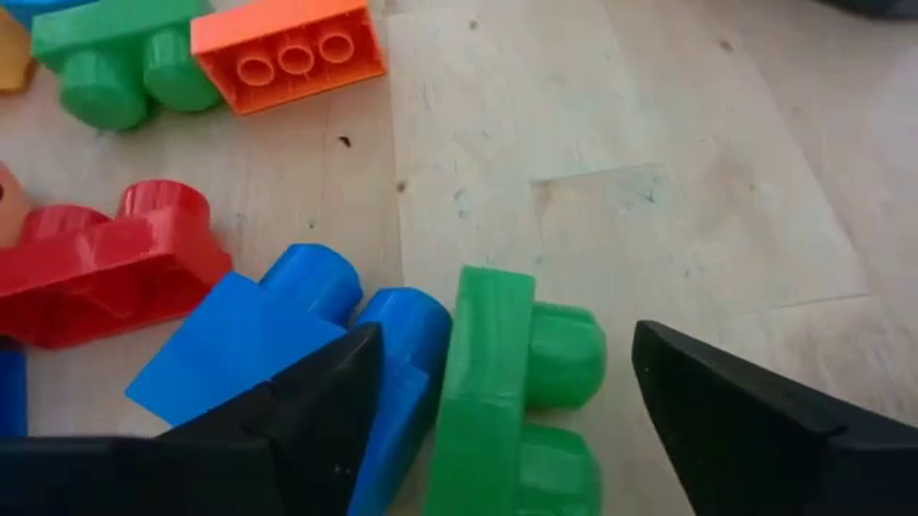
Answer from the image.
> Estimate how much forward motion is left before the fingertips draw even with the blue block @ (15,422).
0.9 centimetres
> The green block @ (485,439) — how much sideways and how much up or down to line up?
left by 0.6 centimetres, down by 1.2 centimetres
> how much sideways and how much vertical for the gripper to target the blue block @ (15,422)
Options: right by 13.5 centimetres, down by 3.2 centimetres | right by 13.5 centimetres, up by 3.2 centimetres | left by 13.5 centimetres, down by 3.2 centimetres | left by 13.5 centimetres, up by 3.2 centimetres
left by 13.5 centimetres, down by 3.2 centimetres
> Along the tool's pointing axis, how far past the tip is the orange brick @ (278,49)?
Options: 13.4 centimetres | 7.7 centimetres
7.7 centimetres
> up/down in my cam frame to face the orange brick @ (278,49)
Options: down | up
up
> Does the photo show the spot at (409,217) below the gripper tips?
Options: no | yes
no
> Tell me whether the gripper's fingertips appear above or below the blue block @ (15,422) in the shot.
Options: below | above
above
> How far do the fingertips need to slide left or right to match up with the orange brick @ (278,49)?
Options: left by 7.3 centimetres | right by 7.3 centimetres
left by 7.3 centimetres
